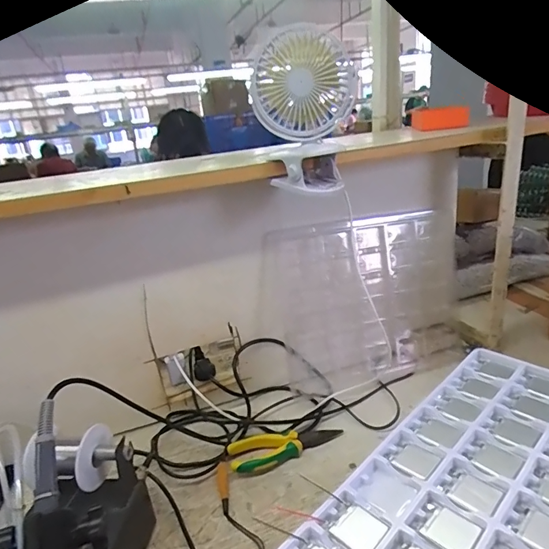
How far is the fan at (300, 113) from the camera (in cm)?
48.0
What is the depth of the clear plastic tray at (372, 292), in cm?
67.2
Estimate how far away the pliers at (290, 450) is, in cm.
55.9
